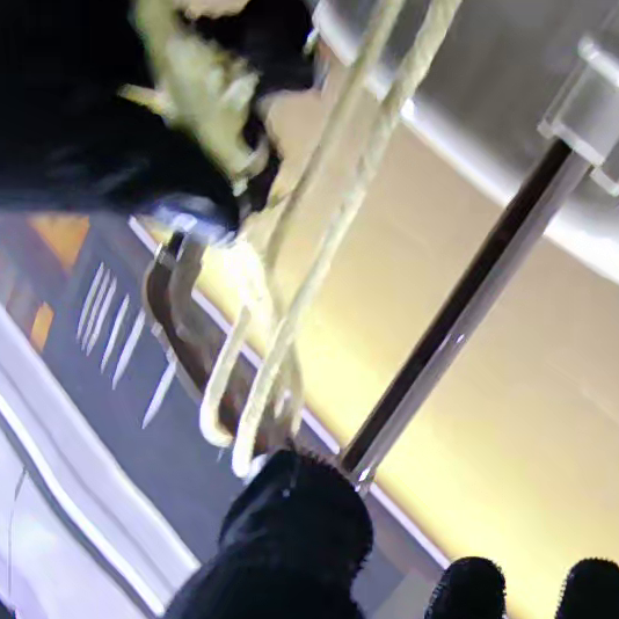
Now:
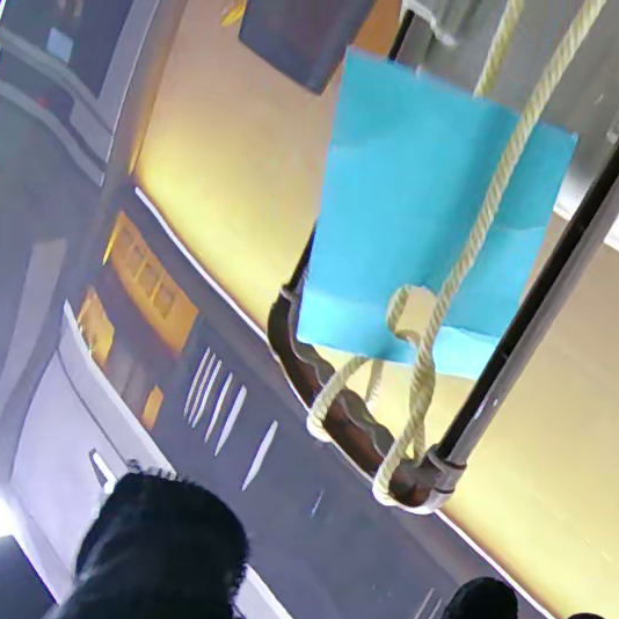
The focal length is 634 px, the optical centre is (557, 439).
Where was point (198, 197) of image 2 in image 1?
hidden
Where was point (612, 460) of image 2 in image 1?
[532, 426]
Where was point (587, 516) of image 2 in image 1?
[503, 480]
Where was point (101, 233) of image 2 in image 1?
out of view
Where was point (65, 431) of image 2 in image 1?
out of view
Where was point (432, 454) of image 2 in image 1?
moved
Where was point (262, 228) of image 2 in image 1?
hidden
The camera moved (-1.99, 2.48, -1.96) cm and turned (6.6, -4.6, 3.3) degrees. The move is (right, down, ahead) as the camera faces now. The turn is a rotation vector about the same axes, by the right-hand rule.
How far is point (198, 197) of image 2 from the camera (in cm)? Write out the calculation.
Match in image 1: hidden, so can't triangulate
Depth by eye ≈ 63.0 cm
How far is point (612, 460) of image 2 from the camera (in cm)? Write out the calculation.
Match in image 1: (532, 426)
Lens distortion: small
Without the rotation = (532, 426) rotated by (-6.6, 4.6, -3.3) degrees = (584, 499)
Shift in y = 499 − 460 = 39 px
Pixels from centre = 499 − 439 = 60 px
Depth = (focal length × move down − pixels from centre × move ahead) ÷ shift = (634 × 2.48 − 60 × (-1.96)) ÷ 39 = (1572.32 − (-117.6)) ÷ 39 = 1689.92 ÷ 39 = 43.3 cm
